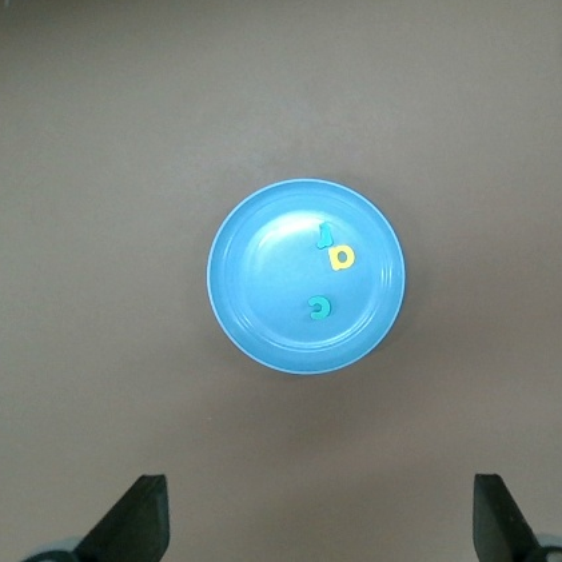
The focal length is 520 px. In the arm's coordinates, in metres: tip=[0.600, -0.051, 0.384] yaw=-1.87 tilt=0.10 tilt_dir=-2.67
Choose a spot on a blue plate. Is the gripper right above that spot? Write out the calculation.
Blue plate: at (305, 274)
Spot straight below the gripper: (318, 291)
Gap right in the image ~ -0.014 m
Gap up in the image ~ 0.018 m
Image right, in the arm's axes = (cos(yaw), sin(yaw)) = (cos(-1.87), sin(-1.87)) = (-0.295, -0.956)
Image up, in the arm's axes = (-sin(yaw), cos(yaw)) = (0.956, -0.295)
Move = gap right * image right + gap up * image up = -0.014 * (-0.295, -0.956) + 0.018 * (0.956, -0.295) = (0.021, 0.008) m
New position = tip + move = (0.600, -0.051) + (0.021, 0.008) = (0.621, -0.043) m
Length of the move = sqrt(0.021**2 + 0.008**2) = 0.022 m
Lined up (within 0.02 m)? 0.022 >= 0.02, so no
